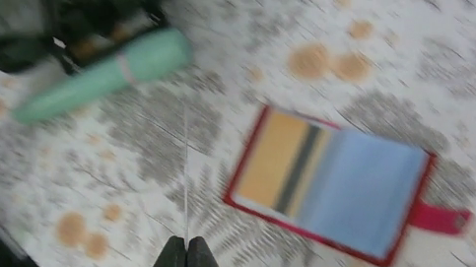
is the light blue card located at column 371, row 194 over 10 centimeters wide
no
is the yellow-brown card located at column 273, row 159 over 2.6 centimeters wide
yes
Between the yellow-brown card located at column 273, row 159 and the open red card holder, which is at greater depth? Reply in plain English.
It's the yellow-brown card.
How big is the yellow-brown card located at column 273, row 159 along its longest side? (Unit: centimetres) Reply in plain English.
Probably 9.0 centimeters.
